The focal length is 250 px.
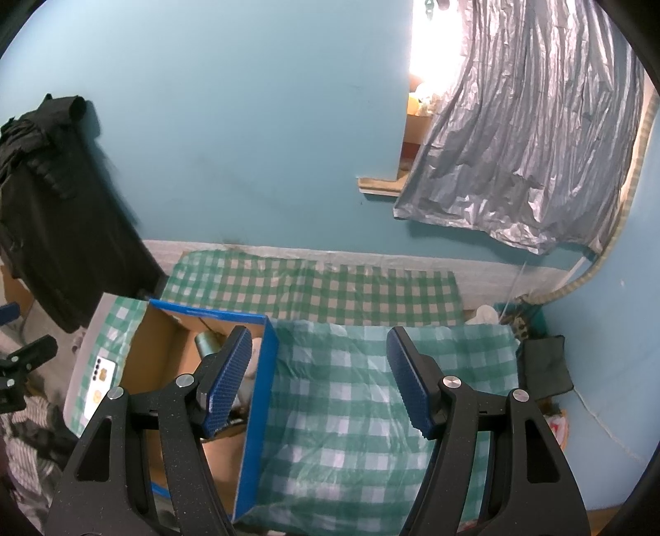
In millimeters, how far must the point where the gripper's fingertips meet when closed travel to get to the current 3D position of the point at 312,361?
310

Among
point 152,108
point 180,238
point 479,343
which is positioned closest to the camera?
point 479,343

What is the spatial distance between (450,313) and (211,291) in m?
0.881

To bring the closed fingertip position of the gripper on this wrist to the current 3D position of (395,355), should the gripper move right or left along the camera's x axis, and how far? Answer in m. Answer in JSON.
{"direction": "right", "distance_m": 0.033}

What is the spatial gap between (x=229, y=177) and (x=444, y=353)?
0.732 metres

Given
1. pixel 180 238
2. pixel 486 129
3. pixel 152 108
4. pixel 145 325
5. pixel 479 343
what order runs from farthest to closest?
pixel 180 238 > pixel 152 108 > pixel 486 129 > pixel 479 343 > pixel 145 325

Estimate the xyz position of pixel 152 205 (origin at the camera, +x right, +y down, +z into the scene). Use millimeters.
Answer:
(-663, -243, 835)

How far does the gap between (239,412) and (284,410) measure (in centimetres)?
7.4

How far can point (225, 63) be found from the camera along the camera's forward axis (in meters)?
0.429

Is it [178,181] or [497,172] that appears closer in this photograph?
[497,172]

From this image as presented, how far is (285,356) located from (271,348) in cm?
5.3

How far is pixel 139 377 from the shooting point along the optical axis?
0.318m

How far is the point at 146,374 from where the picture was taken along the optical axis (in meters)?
0.337

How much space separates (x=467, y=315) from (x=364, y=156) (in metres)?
0.818

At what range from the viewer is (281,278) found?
0.910m

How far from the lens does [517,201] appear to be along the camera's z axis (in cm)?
53.4

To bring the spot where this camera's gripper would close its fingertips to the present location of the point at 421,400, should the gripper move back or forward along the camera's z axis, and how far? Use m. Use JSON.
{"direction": "back", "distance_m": 0.055}

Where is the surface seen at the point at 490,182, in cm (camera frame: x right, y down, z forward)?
(46.4, -22.9, 55.1)

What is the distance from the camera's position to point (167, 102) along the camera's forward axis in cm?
50.5

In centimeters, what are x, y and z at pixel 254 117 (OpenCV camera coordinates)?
(-16.6, -37.9, 55.2)

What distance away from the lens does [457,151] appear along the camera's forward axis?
505 millimetres

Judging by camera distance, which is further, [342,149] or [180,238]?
[180,238]

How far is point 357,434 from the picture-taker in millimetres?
332

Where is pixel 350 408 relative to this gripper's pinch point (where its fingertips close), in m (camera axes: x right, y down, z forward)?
(0.048, 0.190, 0.231)

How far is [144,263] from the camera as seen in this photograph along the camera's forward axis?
1056 millimetres

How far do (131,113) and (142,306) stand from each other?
23.33 inches

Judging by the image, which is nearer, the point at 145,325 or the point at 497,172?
the point at 145,325
